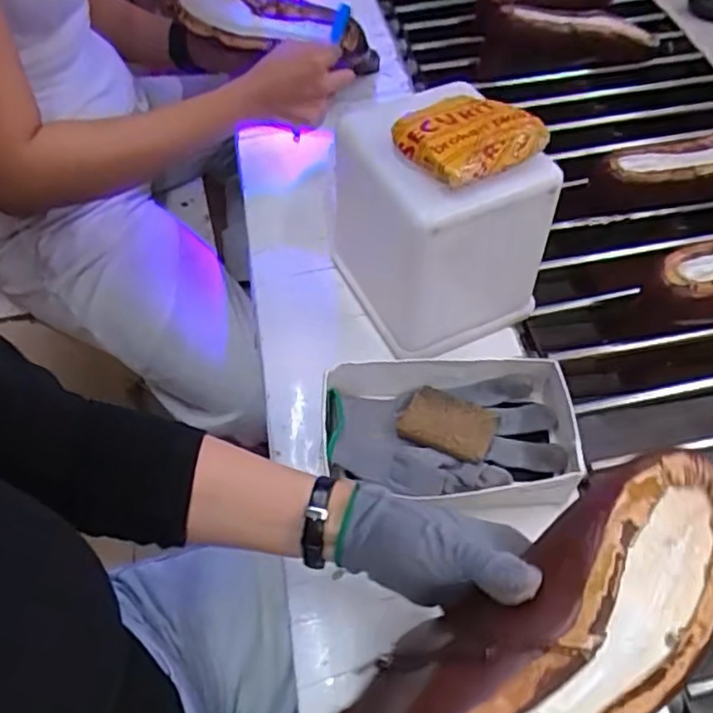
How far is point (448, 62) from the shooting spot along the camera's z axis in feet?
3.341

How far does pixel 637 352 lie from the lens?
2.135 ft

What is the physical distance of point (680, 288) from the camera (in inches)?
24.29

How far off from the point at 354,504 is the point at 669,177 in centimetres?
57.6

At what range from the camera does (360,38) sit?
761 millimetres

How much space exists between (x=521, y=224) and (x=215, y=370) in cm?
40.1

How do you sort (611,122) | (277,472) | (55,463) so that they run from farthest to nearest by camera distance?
(611,122) → (277,472) → (55,463)

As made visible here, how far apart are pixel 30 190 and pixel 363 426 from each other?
374 mm

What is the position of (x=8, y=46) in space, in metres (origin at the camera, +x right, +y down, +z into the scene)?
(-0.286, -0.255, 0.540)

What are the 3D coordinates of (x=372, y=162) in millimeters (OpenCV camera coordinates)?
(13, -153, 519)

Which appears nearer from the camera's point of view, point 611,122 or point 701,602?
point 701,602

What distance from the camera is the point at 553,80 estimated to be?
0.956 meters

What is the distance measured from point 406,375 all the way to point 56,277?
18.26 inches

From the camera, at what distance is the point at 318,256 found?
2.109 feet

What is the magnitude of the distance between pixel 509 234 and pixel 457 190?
0.064 meters

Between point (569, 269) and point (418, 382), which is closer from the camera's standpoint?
point (418, 382)

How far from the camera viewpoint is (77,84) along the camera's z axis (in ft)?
2.517

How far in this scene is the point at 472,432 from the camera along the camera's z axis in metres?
0.505

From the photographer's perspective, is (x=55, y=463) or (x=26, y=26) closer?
(x=55, y=463)

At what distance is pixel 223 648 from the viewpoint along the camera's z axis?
529mm

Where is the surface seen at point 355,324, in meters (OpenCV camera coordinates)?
(-0.001, -0.030, 0.618)

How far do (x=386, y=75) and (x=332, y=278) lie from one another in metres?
0.394

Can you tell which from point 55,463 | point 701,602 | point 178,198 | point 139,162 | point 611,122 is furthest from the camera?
point 178,198
